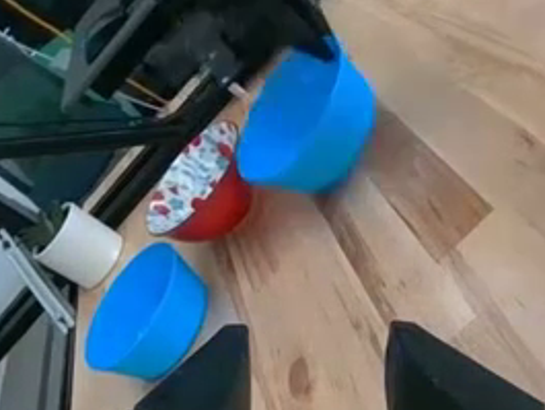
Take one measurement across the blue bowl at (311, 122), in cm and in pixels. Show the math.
True span: about 10.4 cm
Opposite edges: (279, 185), (344, 54)
Apparent span = sqrt((344 - 279)^2 + (185 - 54)^2) = 146 px
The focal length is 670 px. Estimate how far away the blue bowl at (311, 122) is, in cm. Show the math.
Distance from the camera = focal length * true span / apparent span = 670 * 10.4 / 146 = 47.7 cm
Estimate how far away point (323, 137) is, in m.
0.457
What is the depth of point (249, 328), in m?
0.488
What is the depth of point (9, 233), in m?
0.827
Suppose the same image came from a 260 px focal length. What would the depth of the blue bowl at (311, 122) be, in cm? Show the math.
Distance from the camera = focal length * true span / apparent span = 260 * 10.4 / 146 = 18.5 cm
